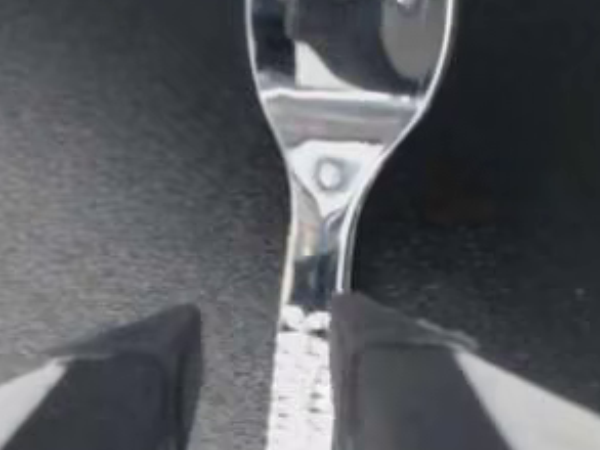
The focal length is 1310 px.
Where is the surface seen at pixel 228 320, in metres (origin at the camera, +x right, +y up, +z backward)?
(-0.009, -0.012, -0.164)

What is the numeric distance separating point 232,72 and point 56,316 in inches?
1.58

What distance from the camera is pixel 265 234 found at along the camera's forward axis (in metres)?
0.161

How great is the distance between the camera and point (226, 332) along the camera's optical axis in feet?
0.539

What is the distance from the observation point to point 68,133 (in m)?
0.163

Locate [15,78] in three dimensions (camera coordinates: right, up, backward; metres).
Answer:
(-0.035, 0.018, -0.163)

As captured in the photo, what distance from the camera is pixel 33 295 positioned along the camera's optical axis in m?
0.169

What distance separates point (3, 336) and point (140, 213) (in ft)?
0.088

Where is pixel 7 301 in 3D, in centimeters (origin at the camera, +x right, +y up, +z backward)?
(-3.9, -1.0, -17.1)

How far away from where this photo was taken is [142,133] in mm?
161

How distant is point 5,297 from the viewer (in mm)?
170

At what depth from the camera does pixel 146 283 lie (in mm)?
165

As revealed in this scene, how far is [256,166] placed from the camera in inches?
6.26

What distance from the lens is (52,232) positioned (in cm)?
16.7
